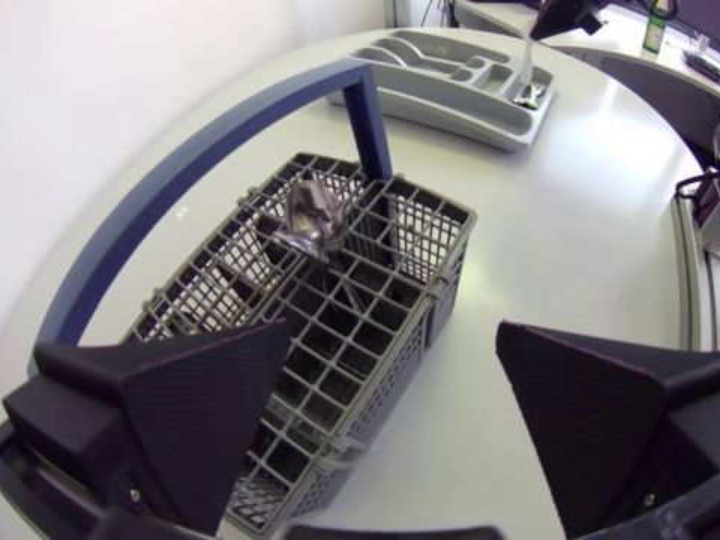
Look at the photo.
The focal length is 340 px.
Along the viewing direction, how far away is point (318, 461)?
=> 131 millimeters
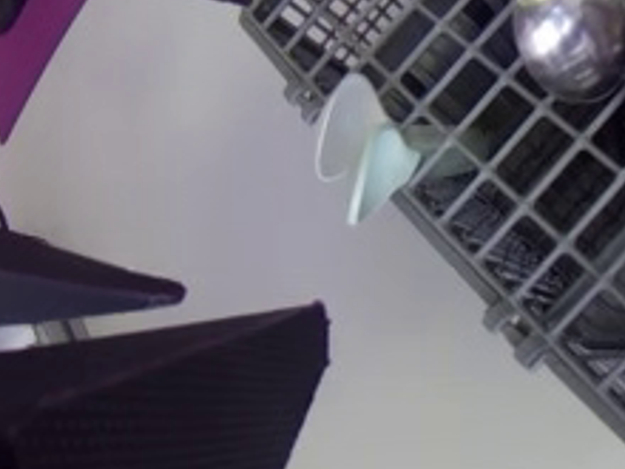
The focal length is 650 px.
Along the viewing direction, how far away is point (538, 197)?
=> 148 millimeters
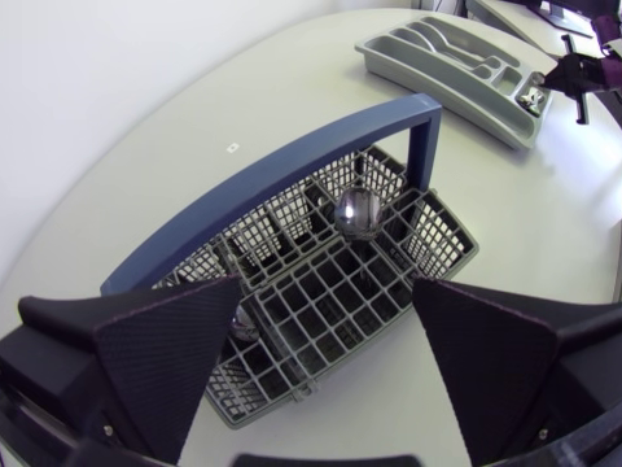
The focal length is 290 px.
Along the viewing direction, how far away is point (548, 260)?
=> 287 millimeters
